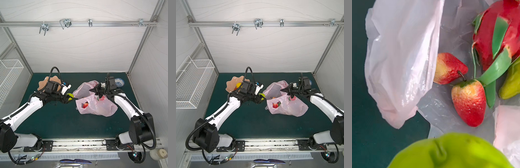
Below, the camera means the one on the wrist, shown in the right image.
est. length of the red strawberry at (x=468, y=106) (millimetres) = 75
the red strawberry at (x=468, y=106) width, estimated (millimetres) = 52
the red strawberry at (x=468, y=106) camera range (millimetres) = 261
depth reading for the dragon fruit at (x=502, y=29) (millimetres) = 267
